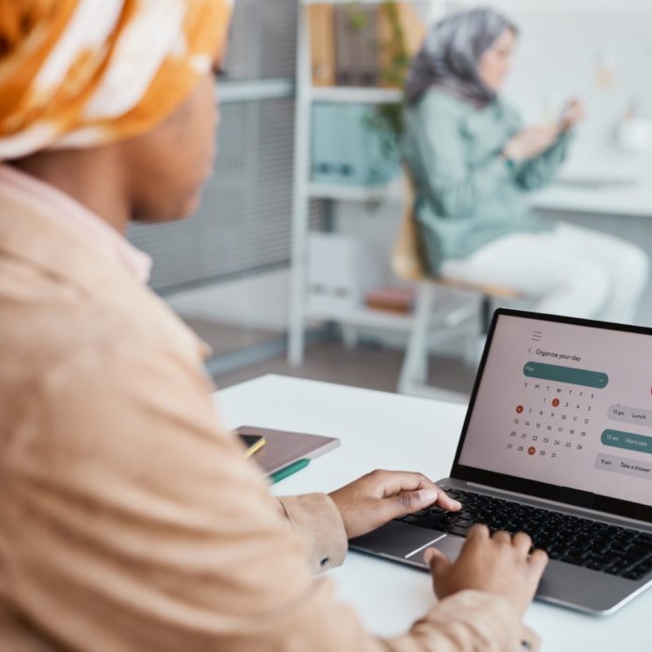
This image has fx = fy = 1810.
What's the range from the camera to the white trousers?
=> 4.20 metres
